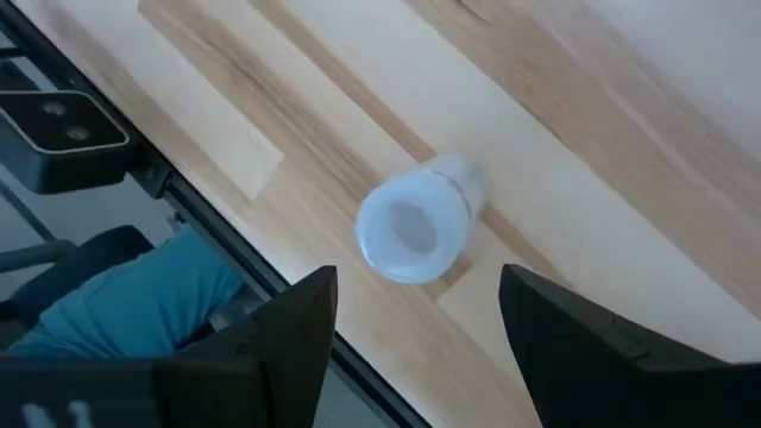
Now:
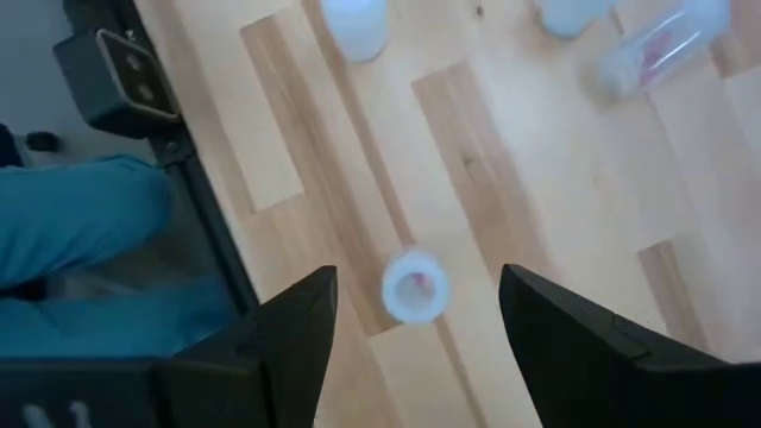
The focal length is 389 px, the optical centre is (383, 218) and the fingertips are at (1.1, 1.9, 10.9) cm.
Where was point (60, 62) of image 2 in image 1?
out of view
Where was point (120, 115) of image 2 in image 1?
[54, 170]
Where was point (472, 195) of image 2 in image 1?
[493, 41]
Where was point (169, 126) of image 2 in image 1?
[133, 154]
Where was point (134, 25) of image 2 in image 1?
[69, 70]
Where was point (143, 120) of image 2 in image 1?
[87, 163]
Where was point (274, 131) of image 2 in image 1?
[221, 102]
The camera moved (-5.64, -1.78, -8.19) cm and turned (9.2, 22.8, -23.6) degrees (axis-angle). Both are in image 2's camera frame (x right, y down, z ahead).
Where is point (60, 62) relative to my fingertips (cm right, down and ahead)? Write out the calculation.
Match in image 1: out of view, so can't triangulate
Depth by eye ≈ 18.8 cm
Right of the camera ≈ -15.9 cm
Down from the camera ≈ -7.7 cm
From the fingertips = (right, down, depth) - fingertips = (-15.9, -7.7, 18.8) - (1.1, 1.9, 10.9) = (-17.0, -9.6, 7.9) cm
Between the fingers? no
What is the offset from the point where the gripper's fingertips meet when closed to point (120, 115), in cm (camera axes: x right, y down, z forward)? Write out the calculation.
Match in image 1: (54, 170)
Lens distortion: small
With the camera's turn undone = (54, 170) rotated by (-9.2, -22.8, 23.6) degrees = (-261, -18)
Parallax in x = -261 - 120 = -381 px
Pixels from centre = -261 - 383 = -644 px
Depth = (focal length * move right - pixels from centre * move ahead) / parallax = (389 * (-5.64) - (-644) * (-8.19)) / (-381) = (-2193.96 - 5274.36) / (-381) = -7468.32 / (-381) = 19.6 cm
Right of the camera = (x - centre x) * depth / focal length = (120 - 383) * 19.6 / 389 = -13.3 cm
Down from the camera = (y - centre y) * depth / focal length = (115 - 218) * 19.6 / 389 = -5.2 cm
From the fingertips = (right, down, depth) - fingertips = (-13.3, -5.2, 19.6) - (1.1, 1.9, 10.9) = (-14.4, -7.1, 8.7) cm
Between the fingers? no
